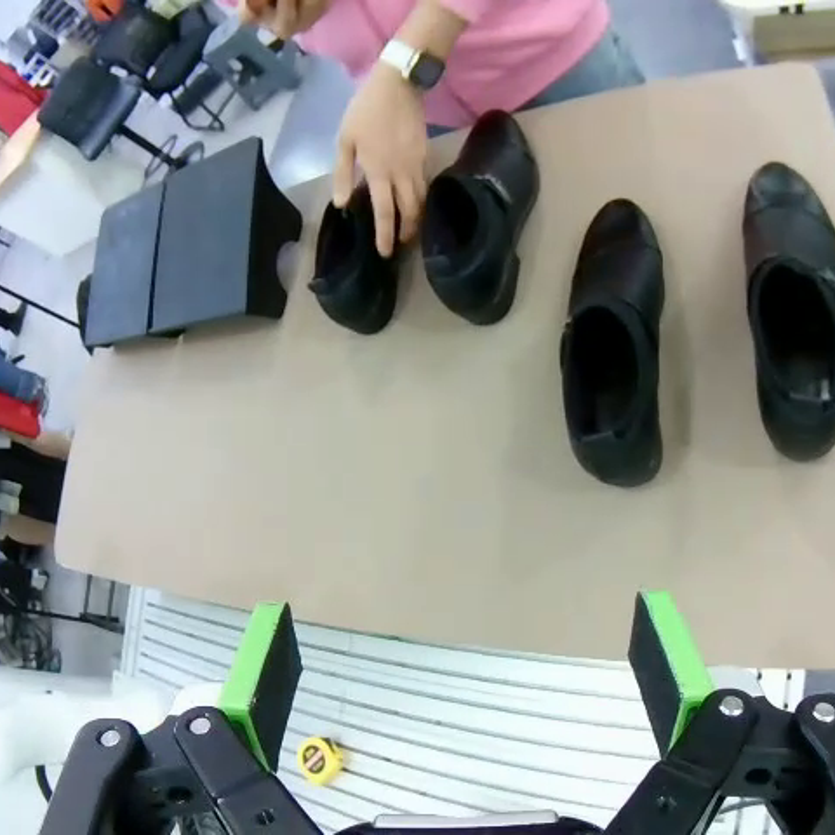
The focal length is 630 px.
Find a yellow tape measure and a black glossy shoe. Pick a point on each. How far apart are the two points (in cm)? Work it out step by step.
Yellow tape measure: pixel (320, 757), depth: about 71.1 cm
Black glossy shoe: pixel (614, 357), depth: about 50.9 cm
Gap across the image: about 55.8 cm
Depth gap = 71.1 - 50.9 = 20.2 cm
Distance = sqrt(gap across the image^2 + depth gap^2) = sqrt(55.8^2 + 20.2^2) = 59.3 cm
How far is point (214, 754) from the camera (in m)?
0.088
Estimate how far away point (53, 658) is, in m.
2.486
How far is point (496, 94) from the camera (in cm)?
77.2
